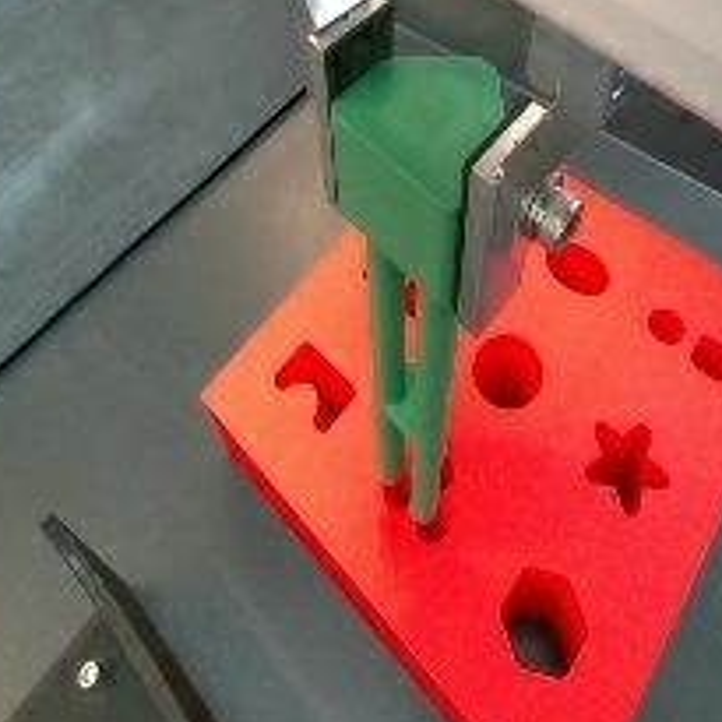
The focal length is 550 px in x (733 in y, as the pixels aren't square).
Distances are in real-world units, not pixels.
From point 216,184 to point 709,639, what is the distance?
39.7cm

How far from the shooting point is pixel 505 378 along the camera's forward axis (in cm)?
30.5

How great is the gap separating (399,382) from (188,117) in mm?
328

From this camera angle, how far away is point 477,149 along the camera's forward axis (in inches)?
4.12

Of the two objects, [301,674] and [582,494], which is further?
[301,674]

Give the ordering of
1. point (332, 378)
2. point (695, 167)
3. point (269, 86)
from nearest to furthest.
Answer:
point (332, 378) < point (695, 167) < point (269, 86)

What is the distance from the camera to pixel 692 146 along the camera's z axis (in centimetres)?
37.3

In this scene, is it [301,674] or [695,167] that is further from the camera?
[695,167]

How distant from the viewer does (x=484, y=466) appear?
256mm

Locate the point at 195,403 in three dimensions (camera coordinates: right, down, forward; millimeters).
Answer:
(-104, 20, 353)

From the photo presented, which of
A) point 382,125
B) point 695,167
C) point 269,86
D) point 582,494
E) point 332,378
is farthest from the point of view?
point 269,86

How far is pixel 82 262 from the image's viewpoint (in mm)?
404

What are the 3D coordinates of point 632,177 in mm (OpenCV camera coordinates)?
(200, -102, 393)

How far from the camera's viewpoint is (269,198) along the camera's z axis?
42.8 centimetres

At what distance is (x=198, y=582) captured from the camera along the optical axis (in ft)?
0.991

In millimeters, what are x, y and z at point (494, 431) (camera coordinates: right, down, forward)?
(65, 26, 264)

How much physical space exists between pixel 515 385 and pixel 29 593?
283mm

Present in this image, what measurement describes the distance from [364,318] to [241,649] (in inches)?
5.67

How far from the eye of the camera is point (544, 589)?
0.799ft

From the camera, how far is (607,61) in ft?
0.275

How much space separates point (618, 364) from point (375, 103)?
0.653 feet

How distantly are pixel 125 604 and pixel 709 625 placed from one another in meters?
0.279
